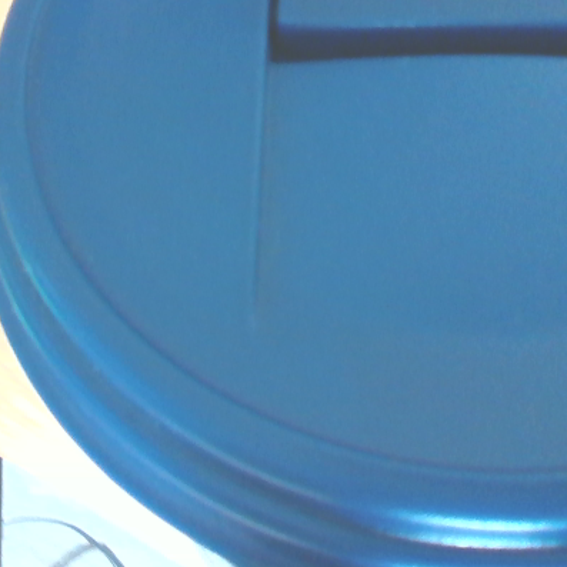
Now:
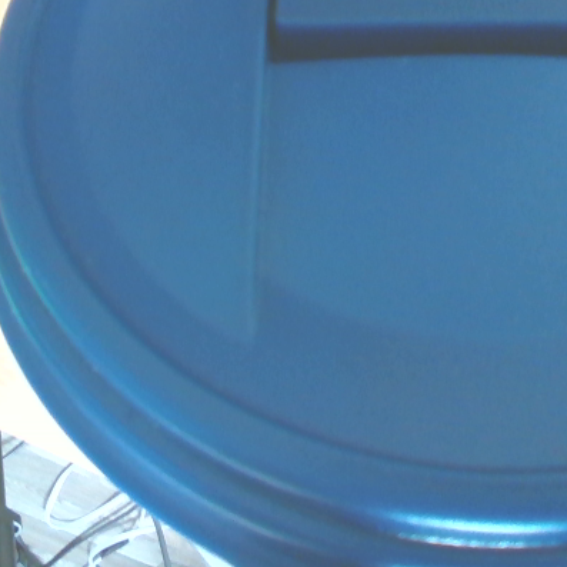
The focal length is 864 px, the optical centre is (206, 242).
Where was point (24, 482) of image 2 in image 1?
out of view
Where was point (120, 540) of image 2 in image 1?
out of view
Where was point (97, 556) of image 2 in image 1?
out of view
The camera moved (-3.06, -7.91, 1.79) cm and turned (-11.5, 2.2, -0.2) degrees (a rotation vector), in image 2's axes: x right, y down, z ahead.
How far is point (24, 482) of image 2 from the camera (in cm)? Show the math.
Same point in image 1: out of view, so can't triangulate
Depth ≈ 146.0 cm
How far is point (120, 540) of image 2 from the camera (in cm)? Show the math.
Same point in image 1: out of view, so can't triangulate
Depth ≈ 159.0 cm
